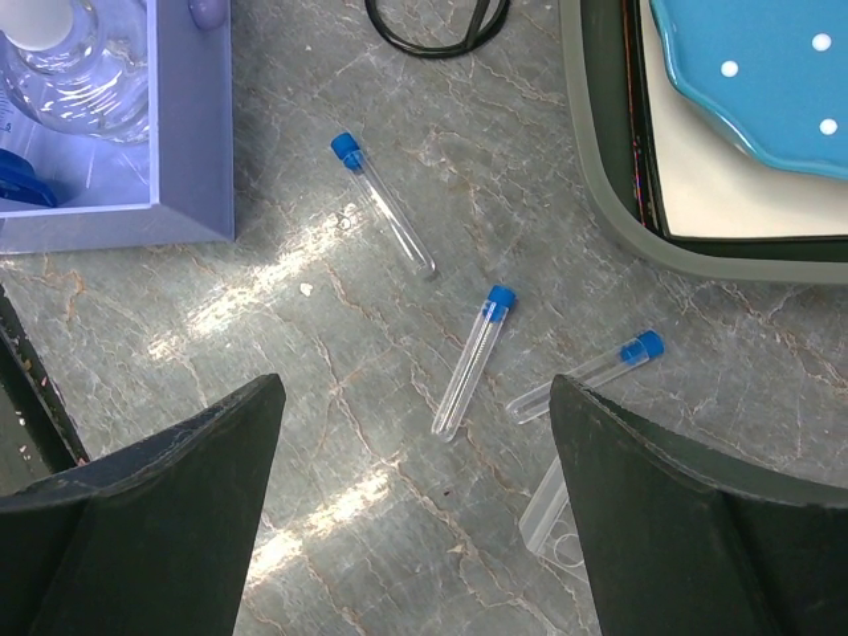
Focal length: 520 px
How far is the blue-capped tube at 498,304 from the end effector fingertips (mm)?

124 mm

